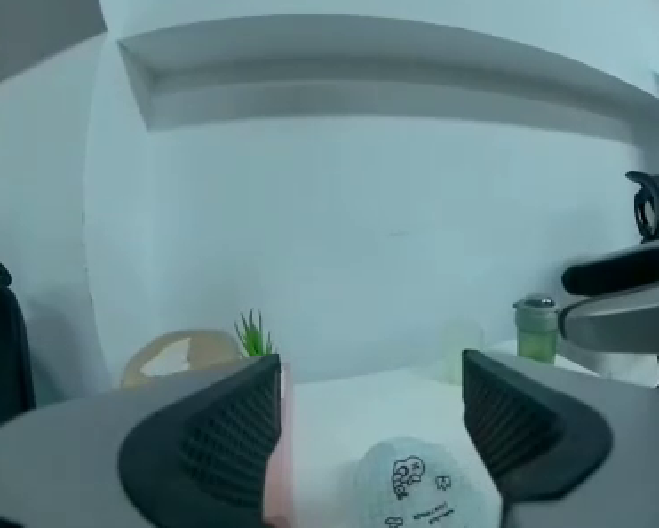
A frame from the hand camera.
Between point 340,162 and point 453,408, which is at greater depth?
point 340,162
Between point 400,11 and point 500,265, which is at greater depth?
point 500,265
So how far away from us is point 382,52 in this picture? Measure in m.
0.493 m
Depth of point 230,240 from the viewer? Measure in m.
0.581 m
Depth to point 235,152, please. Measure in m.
0.556 m
